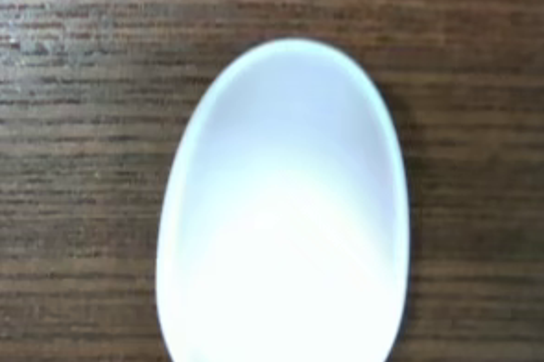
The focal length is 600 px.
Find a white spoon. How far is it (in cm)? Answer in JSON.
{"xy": [284, 218], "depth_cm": 7.6}
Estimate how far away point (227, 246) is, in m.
0.078
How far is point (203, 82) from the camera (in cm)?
7.9
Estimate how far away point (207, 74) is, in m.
0.078
